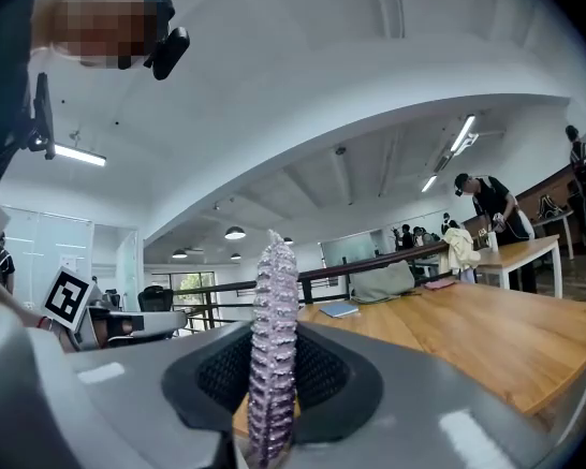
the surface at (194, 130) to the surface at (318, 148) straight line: 223.3 centimeters.
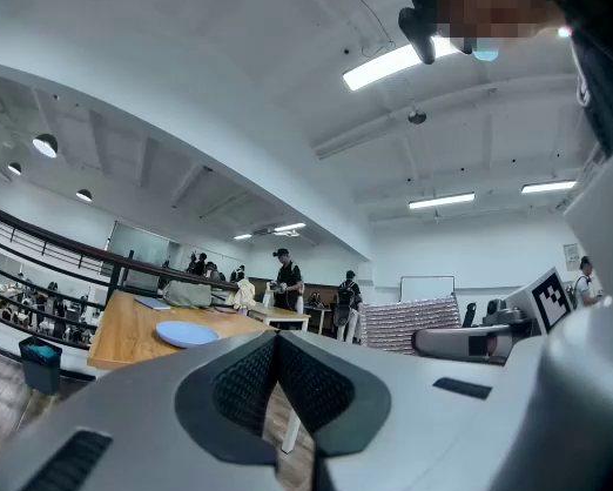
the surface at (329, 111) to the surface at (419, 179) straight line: 225.0 centimeters.
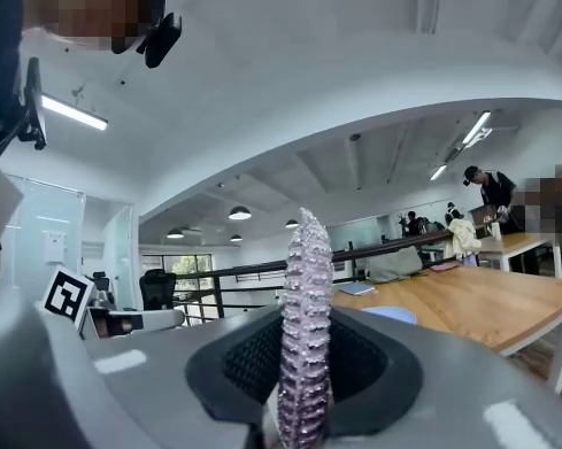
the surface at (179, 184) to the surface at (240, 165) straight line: 113.7 centimeters.
